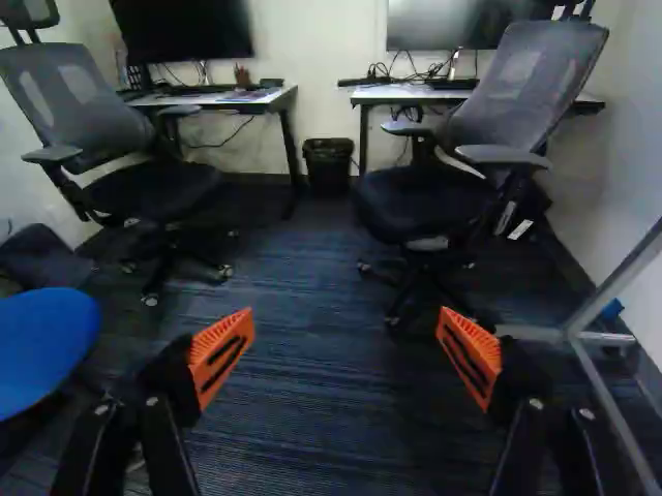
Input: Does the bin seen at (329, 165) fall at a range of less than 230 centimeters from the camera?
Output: Yes
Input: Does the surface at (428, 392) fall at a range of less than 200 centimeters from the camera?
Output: Yes
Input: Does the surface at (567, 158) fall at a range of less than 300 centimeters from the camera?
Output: Yes
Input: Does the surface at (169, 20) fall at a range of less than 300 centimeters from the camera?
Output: Yes
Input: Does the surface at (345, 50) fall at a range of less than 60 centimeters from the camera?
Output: No
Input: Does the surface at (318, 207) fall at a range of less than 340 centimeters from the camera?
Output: Yes
